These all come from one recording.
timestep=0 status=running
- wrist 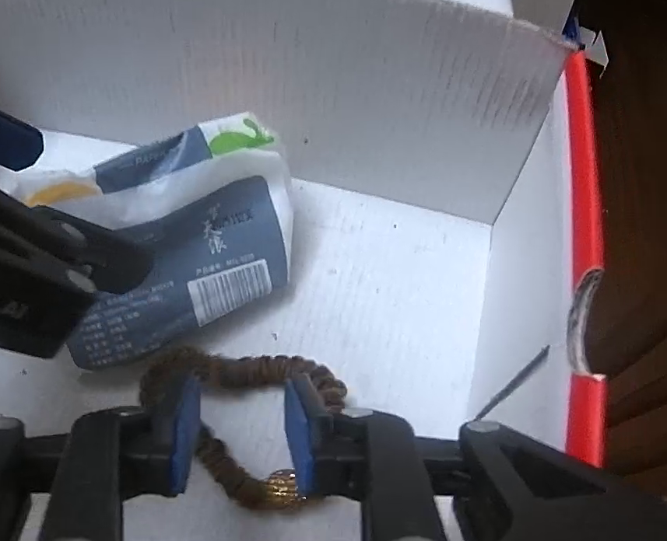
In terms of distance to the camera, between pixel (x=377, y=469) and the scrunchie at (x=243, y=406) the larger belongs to the scrunchie at (x=243, y=406).
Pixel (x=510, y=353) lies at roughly 0.163m from the camera.
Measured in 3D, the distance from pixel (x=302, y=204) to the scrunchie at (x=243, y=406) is 0.094m.
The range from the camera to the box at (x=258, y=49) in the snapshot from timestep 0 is 0.202m.
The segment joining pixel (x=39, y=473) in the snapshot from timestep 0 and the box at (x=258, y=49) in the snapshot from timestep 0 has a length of 0.169m.
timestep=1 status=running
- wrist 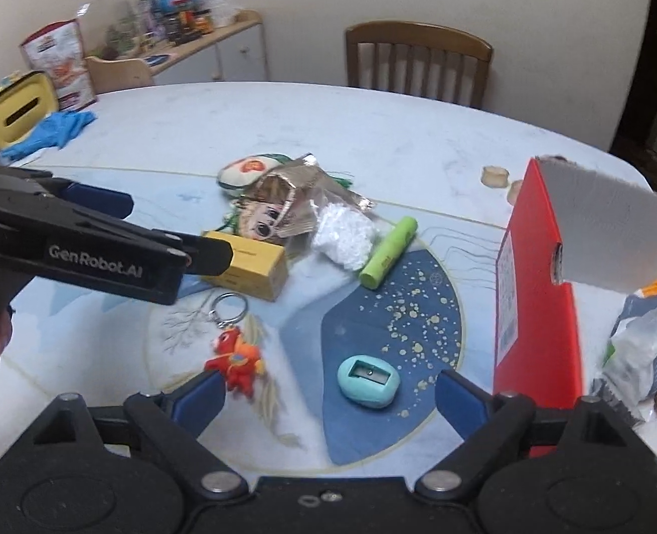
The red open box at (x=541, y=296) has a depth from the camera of 0.166m.
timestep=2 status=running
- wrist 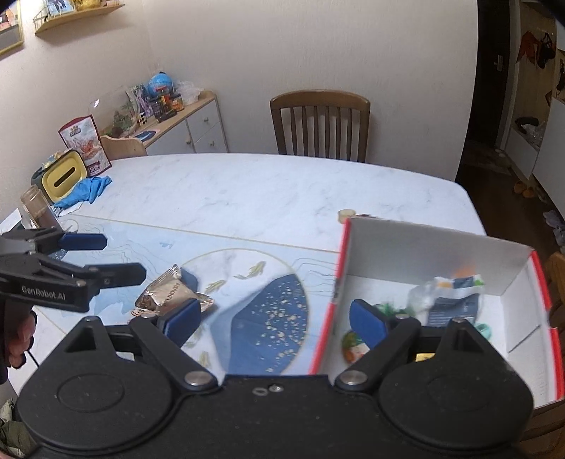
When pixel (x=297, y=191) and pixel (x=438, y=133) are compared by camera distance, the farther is pixel (x=438, y=133).
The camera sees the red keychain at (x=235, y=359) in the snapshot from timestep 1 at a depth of 0.228m.
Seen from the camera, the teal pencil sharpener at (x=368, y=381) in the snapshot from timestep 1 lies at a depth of 0.210m.
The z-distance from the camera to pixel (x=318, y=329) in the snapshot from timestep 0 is 0.216m.
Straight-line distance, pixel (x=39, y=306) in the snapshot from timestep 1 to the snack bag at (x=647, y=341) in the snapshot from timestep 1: 0.515m.
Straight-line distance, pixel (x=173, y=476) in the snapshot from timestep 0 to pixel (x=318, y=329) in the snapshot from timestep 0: 0.131m.
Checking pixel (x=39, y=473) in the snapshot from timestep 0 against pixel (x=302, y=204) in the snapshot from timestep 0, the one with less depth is pixel (x=39, y=473) in the snapshot from timestep 0.
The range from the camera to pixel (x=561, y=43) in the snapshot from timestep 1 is 0.807m.
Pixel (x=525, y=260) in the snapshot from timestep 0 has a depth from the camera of 0.173m.
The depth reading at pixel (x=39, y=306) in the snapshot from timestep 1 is 0.292m.
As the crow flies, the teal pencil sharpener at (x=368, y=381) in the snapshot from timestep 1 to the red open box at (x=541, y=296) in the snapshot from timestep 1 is 0.110m.
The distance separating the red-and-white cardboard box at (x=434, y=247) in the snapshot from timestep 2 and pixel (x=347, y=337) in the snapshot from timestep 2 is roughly 0.148m.
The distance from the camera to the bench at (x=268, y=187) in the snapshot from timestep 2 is 0.501m.
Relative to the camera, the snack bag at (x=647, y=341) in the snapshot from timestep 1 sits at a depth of 0.169m.
